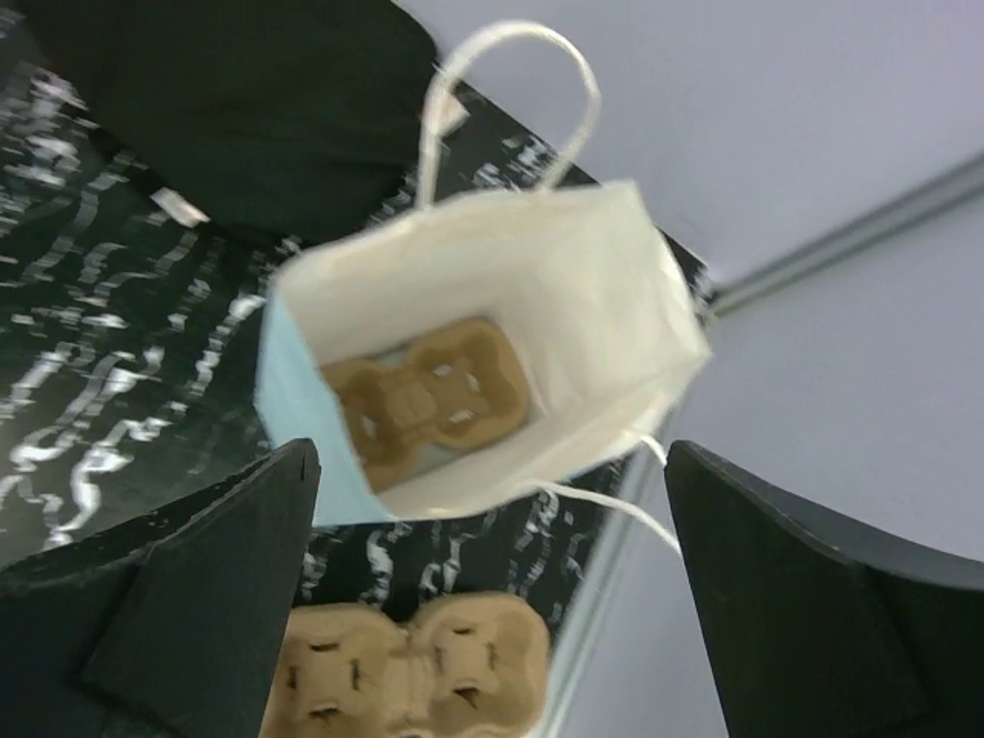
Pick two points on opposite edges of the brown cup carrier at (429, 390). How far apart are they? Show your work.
Physical span ≈ 9.6 cm
Opposite edges: (410, 344), (455, 449)
Span in the image = √((455 - 410)² + (449 - 344)²) = 114 px
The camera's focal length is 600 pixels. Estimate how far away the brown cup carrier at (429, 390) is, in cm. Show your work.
Depth = focal length × physical span / span in the image = 600 × 9.6 / 114 = 50.5 cm
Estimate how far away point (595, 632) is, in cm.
55.8
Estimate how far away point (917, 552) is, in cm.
8.0
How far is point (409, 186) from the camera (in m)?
0.593
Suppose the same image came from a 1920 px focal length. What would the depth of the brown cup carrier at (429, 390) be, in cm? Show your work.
Depth = focal length × physical span / span in the image = 1920 × 9.6 / 114 = 161.7 cm
